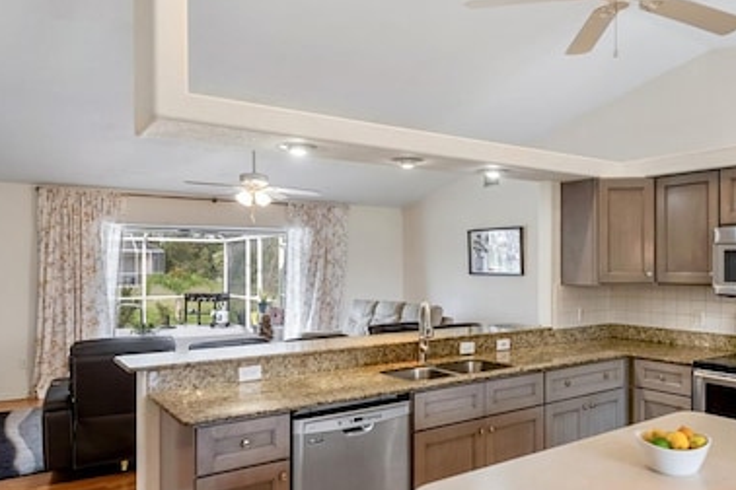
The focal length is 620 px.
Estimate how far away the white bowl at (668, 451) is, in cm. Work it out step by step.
Edges: (640, 443), (711, 443)
Physical span ≈ 19.4 cm
Span in the image = 711 − 640 = 71 px
Depth = focal length × physical span ÷ span in the image = 620 × 19.4 ÷ 71 = 169.4 cm
